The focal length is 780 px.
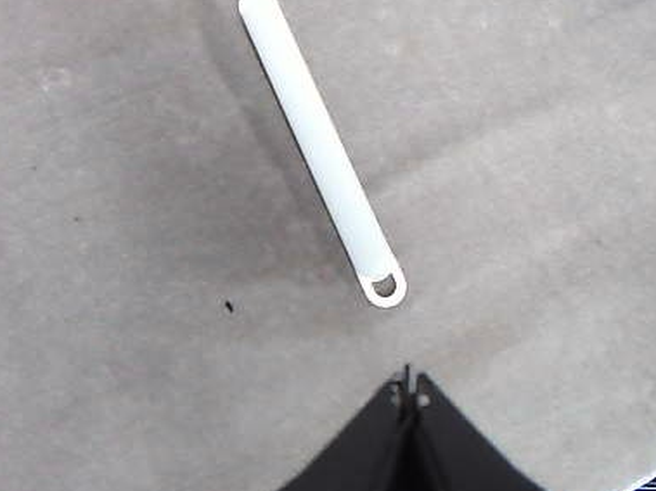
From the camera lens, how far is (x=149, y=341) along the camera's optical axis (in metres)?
0.349

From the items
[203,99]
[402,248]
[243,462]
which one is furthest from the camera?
[203,99]

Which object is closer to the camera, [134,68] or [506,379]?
[506,379]

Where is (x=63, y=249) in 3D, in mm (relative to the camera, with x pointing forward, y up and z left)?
(362, -2, 116)

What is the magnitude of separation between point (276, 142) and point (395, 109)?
0.203ft

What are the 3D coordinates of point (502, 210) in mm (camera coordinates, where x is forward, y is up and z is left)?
(375, 17, -85)

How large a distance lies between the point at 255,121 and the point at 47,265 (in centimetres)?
11.4

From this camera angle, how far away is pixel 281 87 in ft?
1.218

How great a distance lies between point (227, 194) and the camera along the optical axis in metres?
0.374

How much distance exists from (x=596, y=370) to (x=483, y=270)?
0.069m

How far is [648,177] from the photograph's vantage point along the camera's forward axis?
383 mm

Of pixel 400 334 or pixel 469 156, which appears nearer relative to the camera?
pixel 400 334

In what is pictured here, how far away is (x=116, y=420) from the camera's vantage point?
338 millimetres

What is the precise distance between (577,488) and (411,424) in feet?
0.835

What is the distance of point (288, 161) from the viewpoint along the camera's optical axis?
380mm

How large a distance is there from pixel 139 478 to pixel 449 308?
0.490ft

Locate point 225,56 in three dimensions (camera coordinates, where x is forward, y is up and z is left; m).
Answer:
(0.400, 0.095, 0.050)

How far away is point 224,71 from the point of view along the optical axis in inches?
15.60

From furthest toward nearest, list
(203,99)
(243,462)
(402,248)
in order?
(203,99) > (402,248) > (243,462)

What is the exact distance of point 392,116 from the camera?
1.281 feet

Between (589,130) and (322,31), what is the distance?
146 mm

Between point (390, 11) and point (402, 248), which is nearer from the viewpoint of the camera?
point (402, 248)

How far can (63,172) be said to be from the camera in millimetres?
375
